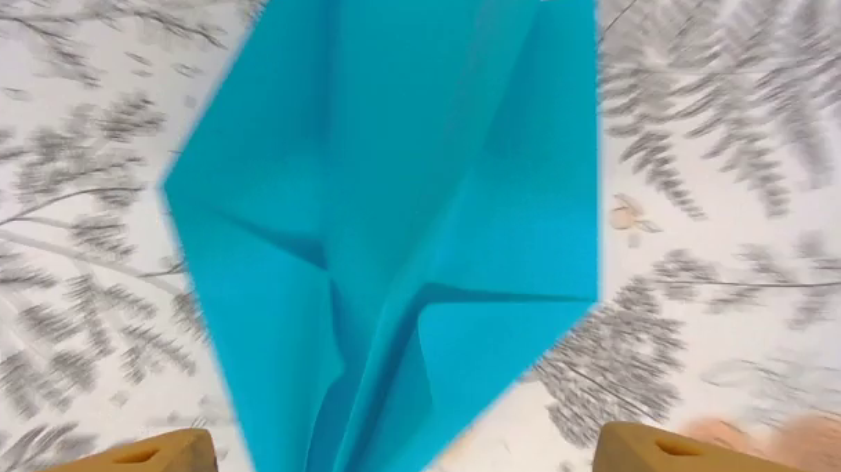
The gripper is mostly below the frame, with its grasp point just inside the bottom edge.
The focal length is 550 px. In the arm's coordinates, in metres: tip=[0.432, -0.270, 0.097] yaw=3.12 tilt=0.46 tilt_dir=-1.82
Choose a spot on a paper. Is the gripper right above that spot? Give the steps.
Paper: at (381, 187)
Going straight down, the gripper lands at: (379, 368)
Offset right in the picture ≈ 0.002 m
Offset up in the picture ≈ 0.053 m
Picture right, in the arm's axes = (cos(yaw), sin(yaw)) = (cos(3.12), sin(3.12)) = (-1.000, 0.022)
Picture up, in the arm's axes = (-sin(yaw), cos(yaw)) = (-0.022, -1.000)
Move = offset right · picture right + offset up · picture up = 0.002 · (-1.000, 0.022) + 0.053 · (-0.022, -1.000) = (-0.003, -0.053) m
Target = tip + move = (0.432, -0.270) + (-0.003, -0.053) = (0.429, -0.323) m
Distance to move = √((-0.003)² + (-0.053)²) = 0.053 m
Lined up (within 0.02 m)? 0.053 ≥ 0.02, so no
